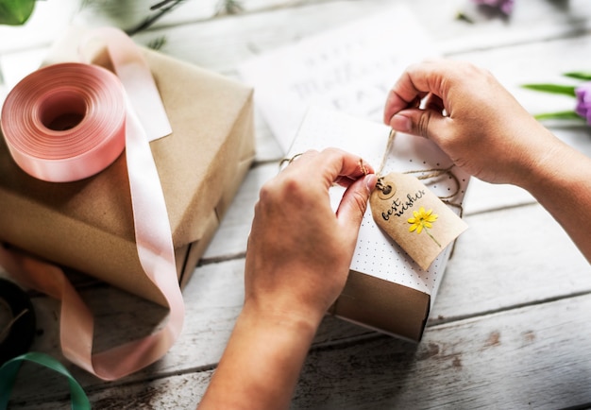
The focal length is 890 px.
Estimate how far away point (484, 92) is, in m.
0.57
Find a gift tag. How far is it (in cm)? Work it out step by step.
Position in the image: (414, 217)
Edges: (378, 180), (445, 247)
Apparent size = √((445 - 378)² + (247 - 180)²) = 95 px
Physical size ≈ 5.8 cm
Depth = focal length × physical size / apparent size = 890 × 5.8 / 95 = 54.3 cm
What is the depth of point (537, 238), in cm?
65.9
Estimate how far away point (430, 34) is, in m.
0.75
